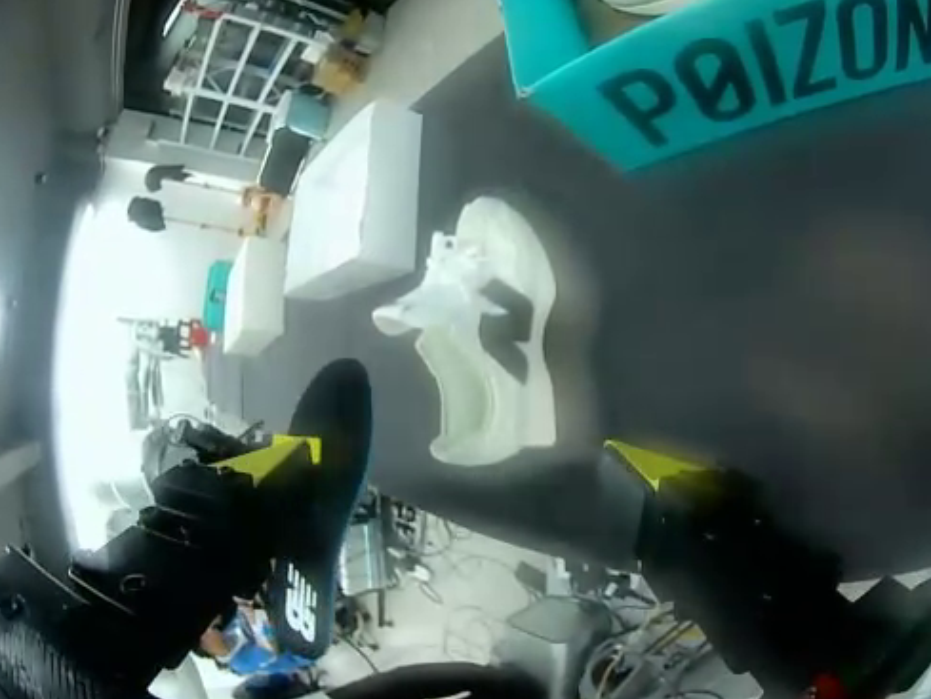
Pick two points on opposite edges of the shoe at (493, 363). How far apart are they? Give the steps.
True size ~ 24.2 cm
Endpoints: (436, 234), (530, 446)
Size in pixels = sqrt((530 - 436)**2 + (446 - 234)**2) = 232 px
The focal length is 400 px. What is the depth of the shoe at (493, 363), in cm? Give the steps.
Distance = focal length * true size / size in pixels = 400 * 24.2 / 232 = 41.7 cm
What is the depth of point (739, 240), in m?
0.271
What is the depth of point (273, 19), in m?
2.405
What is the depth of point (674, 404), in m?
0.301
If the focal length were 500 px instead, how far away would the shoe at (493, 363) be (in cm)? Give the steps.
Distance = focal length * true size / size in pixels = 500 * 24.2 / 232 = 52.2 cm
